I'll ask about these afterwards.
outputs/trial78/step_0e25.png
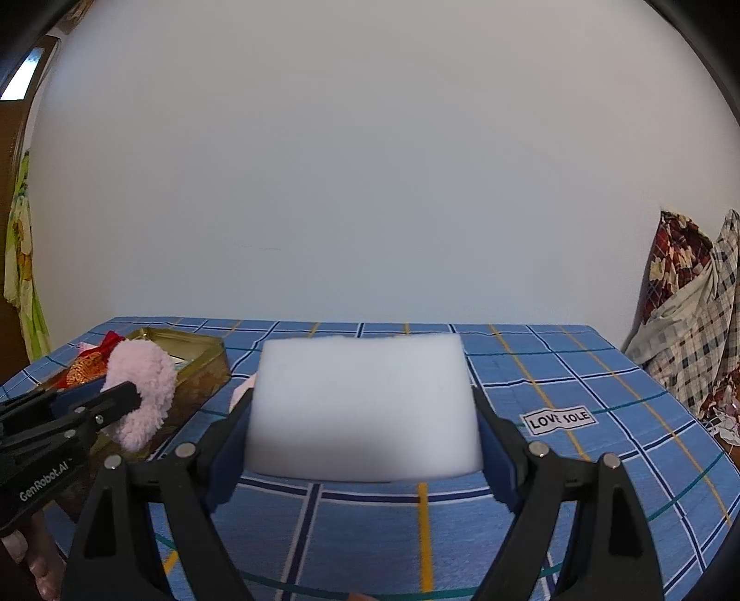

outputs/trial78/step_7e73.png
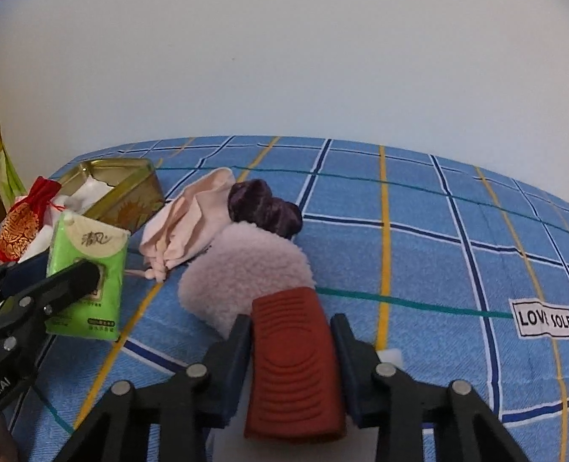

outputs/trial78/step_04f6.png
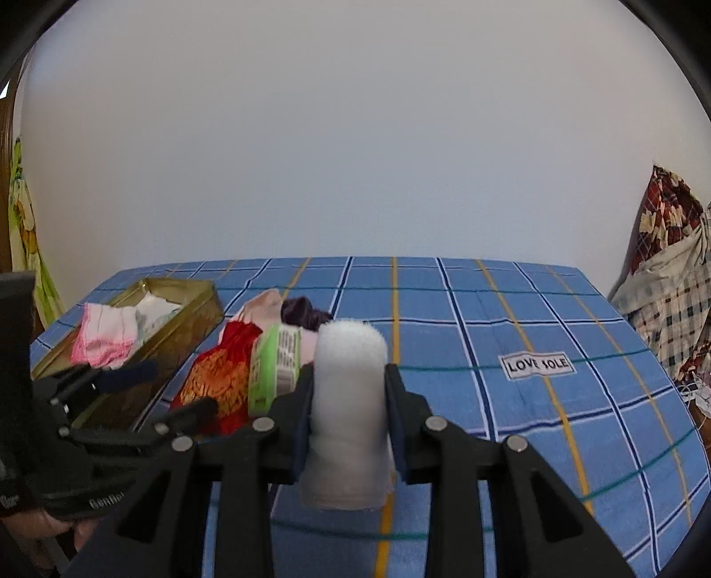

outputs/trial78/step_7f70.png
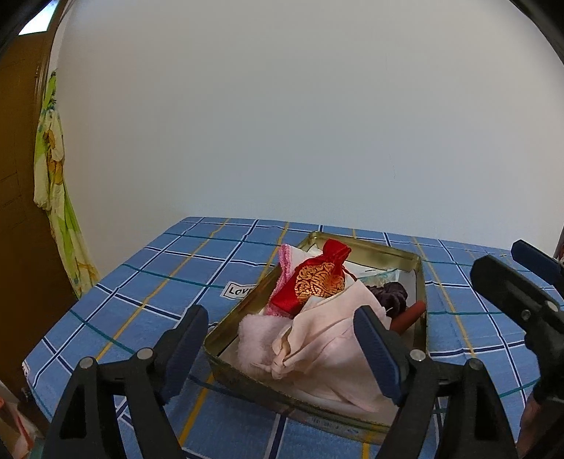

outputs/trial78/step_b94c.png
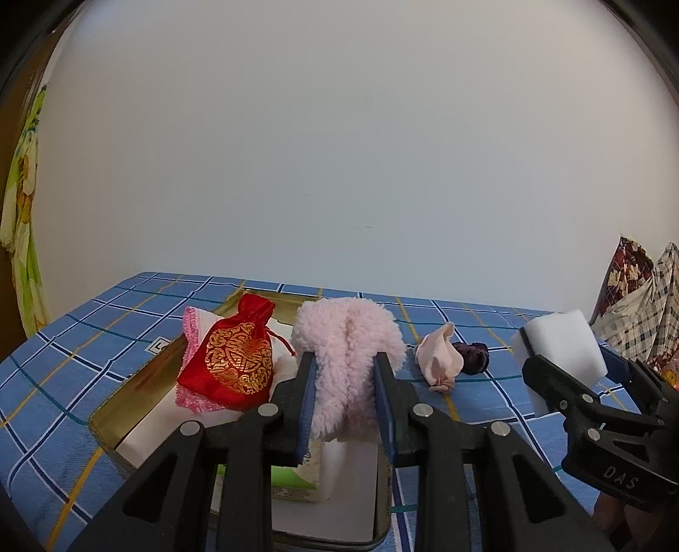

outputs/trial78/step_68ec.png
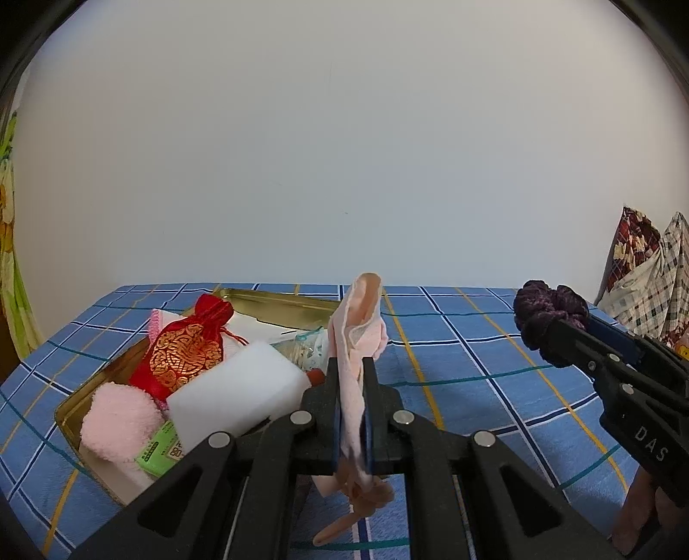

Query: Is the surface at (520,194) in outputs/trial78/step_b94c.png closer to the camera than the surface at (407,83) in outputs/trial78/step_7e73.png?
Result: No.
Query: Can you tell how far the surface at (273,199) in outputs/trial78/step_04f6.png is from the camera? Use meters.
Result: 0.486m.
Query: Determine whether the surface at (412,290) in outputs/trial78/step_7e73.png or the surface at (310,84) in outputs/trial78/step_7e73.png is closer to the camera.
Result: The surface at (412,290) in outputs/trial78/step_7e73.png.
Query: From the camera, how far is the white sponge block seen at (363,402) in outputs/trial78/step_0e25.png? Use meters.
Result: 0.103m.
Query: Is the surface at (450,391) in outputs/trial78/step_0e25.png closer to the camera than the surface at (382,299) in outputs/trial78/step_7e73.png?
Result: Yes.
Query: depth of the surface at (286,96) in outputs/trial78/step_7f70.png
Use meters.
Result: 0.520m.
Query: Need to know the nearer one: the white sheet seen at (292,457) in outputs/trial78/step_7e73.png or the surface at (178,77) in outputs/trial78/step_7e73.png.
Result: The white sheet seen at (292,457) in outputs/trial78/step_7e73.png.
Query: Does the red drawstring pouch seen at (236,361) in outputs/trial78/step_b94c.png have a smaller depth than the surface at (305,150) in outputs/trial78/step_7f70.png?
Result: Yes.
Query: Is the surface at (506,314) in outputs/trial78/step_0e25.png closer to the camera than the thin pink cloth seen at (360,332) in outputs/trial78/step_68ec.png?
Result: No.
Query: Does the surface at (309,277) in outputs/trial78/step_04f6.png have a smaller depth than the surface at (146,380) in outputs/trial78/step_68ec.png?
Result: No.
